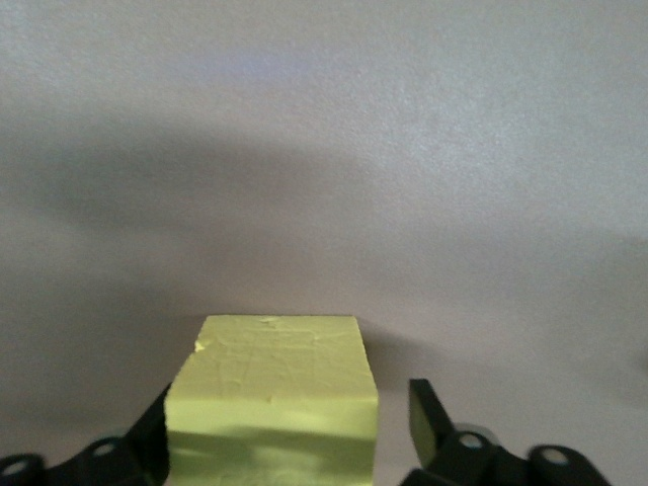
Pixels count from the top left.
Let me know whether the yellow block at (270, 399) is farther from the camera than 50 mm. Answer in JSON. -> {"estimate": true}
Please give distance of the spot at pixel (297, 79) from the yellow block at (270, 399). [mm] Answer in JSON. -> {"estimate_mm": 110}
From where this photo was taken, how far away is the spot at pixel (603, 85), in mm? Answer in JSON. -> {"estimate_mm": 149}
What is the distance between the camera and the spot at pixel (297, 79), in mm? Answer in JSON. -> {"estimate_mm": 143}
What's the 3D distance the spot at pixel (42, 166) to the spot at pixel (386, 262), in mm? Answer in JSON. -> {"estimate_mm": 137}
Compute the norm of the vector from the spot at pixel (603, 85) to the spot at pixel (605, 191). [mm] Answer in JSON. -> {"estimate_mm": 42}
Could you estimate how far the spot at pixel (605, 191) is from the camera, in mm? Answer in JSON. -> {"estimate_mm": 159}
